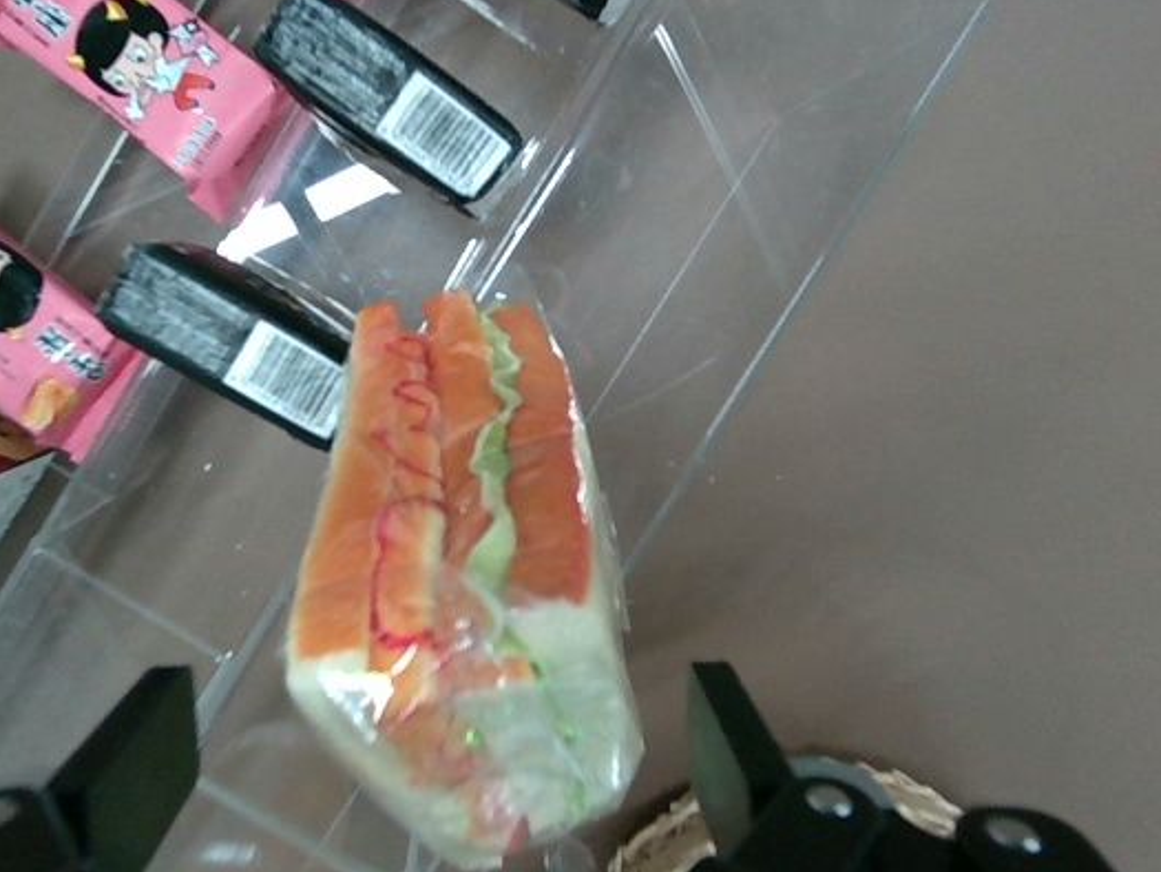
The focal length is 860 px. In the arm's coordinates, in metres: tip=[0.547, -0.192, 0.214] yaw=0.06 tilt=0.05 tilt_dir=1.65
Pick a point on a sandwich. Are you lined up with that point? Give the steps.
Sandwich: at (461, 578)
Spot straight below the gripper: (449, 672)
Gap right in the picture ≈ 0.004 m
Gap up in the picture ≈ 0.025 m
Picture right, in the arm's axes = (cos(yaw), sin(yaw)) = (cos(0.06), sin(0.06)) = (0.998, 0.060)
Picture up, in the arm's axes = (-sin(yaw), cos(yaw)) = (-0.060, 0.998)
Move = gap right × picture right + gap up × picture up = 0.004 × (0.998, 0.060) + 0.025 × (-0.060, 0.998) = (0.002, 0.025) m
Target = tip + move = (0.547, -0.192) + (0.002, 0.025) = (0.549, -0.167) m
Length of the move = √(0.002² + 0.025²) = 0.025 m
Lined up (within 0.02 m)? 0.025 ≥ 0.02, so no
